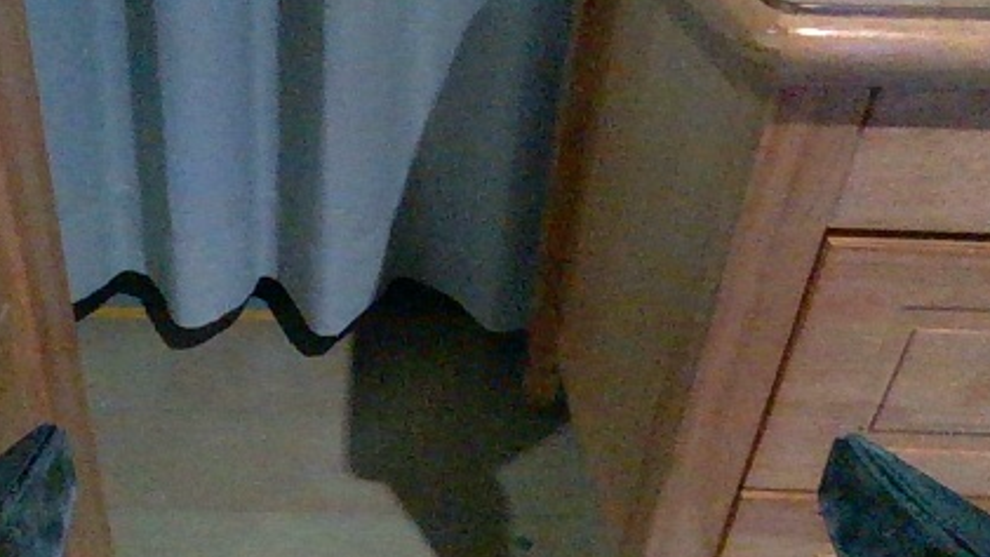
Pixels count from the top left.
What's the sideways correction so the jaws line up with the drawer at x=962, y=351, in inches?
10.3 right
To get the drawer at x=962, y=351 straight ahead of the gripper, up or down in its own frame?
down
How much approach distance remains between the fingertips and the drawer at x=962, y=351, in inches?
10.4
